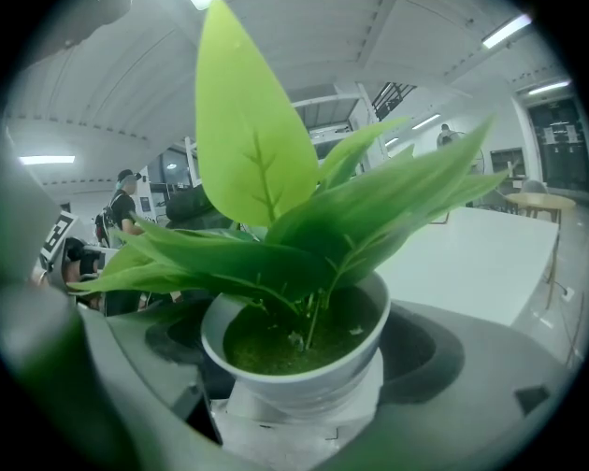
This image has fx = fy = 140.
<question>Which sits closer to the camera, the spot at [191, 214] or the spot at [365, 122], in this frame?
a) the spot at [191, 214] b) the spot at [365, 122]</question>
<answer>a)</answer>
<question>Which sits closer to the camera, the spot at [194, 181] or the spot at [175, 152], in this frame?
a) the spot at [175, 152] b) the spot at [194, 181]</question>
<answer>b)</answer>
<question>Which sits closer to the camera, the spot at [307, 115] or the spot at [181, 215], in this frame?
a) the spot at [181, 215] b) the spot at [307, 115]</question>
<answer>a)</answer>
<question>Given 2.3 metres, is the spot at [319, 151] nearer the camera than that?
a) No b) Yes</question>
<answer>b)</answer>
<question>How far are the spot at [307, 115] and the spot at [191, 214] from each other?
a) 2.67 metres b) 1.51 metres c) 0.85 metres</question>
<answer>b)</answer>
